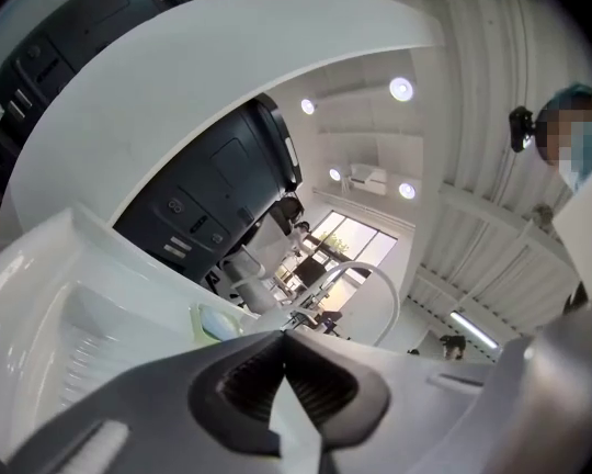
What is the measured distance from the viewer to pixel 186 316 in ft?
0.751

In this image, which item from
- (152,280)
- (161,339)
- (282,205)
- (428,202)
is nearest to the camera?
(161,339)

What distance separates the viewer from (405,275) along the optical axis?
3.298 m

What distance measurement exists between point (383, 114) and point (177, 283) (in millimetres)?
6127

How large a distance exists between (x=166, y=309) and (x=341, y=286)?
5.357 metres

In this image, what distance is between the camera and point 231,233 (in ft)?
2.333

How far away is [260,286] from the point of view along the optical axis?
1.070 meters

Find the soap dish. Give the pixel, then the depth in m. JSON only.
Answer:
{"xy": [215, 325], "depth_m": 0.269}

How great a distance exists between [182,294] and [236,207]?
0.465 metres

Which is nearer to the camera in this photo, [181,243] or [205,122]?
[205,122]

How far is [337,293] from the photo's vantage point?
4.990 m

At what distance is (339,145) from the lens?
6.056m

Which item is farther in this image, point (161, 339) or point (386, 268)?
point (386, 268)

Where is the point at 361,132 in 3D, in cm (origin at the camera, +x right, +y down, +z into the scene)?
(222.2, -351.5, 499.7)

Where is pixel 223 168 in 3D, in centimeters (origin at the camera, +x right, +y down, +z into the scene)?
(-25.0, -24.6, 52.8)

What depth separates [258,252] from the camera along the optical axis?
121.3cm

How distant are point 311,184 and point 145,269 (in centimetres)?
783.3

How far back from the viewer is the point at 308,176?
7197 millimetres
